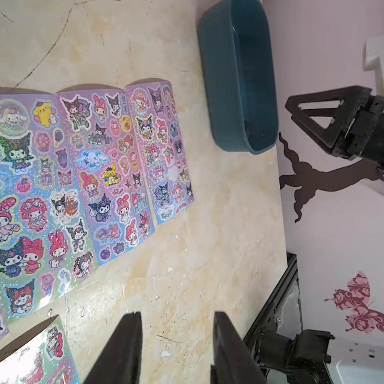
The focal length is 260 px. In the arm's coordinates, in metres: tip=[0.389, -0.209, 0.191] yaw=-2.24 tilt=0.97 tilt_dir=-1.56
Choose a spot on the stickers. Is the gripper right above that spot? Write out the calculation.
Stickers: pixel (25, 186)
Where the gripper would land: (14, 263)
Gap right in the image ~ 0.005 m
Gap up in the image ~ 0.059 m
Image right, in the arm's axes = (cos(yaw), sin(yaw)) = (cos(-2.24), sin(-2.24)) = (-0.620, -0.784)
Image up, in the arm's axes = (-sin(yaw), cos(yaw)) = (0.784, -0.620)
Move = gap right * image right + gap up * image up = 0.005 * (-0.620, -0.784) + 0.059 * (0.784, -0.620) = (0.043, -0.040) m
Target = tip + move = (0.389, -0.209) + (0.043, -0.040) = (0.432, -0.249) m
Distance to move = sqrt(0.043**2 + (-0.040)**2) = 0.059 m
Lined up (within 0.02 m)? 0.059 >= 0.02, so no
